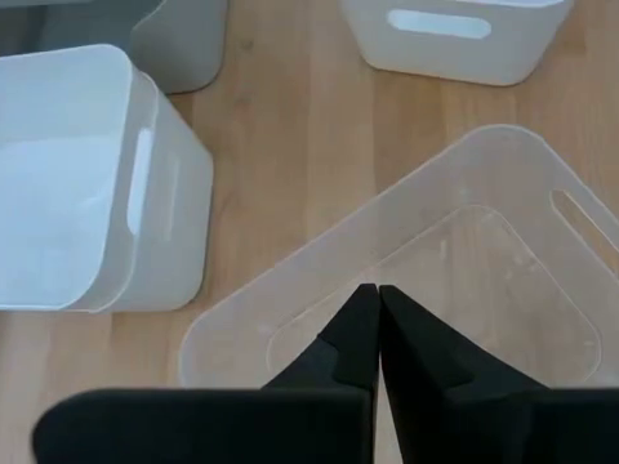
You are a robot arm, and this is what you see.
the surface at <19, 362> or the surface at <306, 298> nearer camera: The surface at <306, 298>.
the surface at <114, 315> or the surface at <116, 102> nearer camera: The surface at <116, 102>.
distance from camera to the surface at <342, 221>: 27.9 centimetres.
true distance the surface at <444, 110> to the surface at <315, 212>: 11.2 centimetres.
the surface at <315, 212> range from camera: 28.6 centimetres.
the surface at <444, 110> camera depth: 27.9 centimetres.
